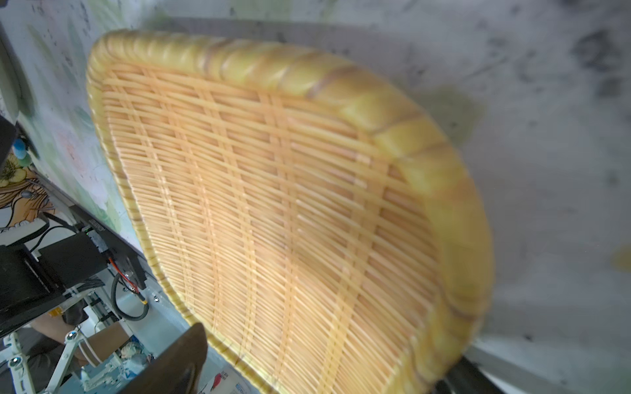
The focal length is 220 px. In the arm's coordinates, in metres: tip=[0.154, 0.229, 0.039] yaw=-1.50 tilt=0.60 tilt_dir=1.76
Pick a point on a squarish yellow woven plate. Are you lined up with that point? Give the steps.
Squarish yellow woven plate: pixel (296, 187)
Where the gripper would land if lowered vertically: (322, 310)
Offset right in the picture: about -0.015 m
Offset up in the picture: about 0.055 m
Picture right, in the arm's axes = (cos(yaw), sin(yaw)) = (cos(-1.50), sin(-1.50)) = (0.071, -0.997)
Picture up, in the arm's axes = (-sin(yaw), cos(yaw)) = (0.997, 0.071)
Move = offset right * picture right + offset up * picture up = -0.015 * (0.071, -0.997) + 0.055 * (0.997, 0.071) = (0.054, 0.019) m
New position = tip + move = (0.154, 0.229) + (0.054, 0.019) = (0.208, 0.248) m
Distance to move = sqrt(0.054^2 + 0.019^2) = 0.057 m
Lined up (within 0.02 m)? 0.057 >= 0.02, so no
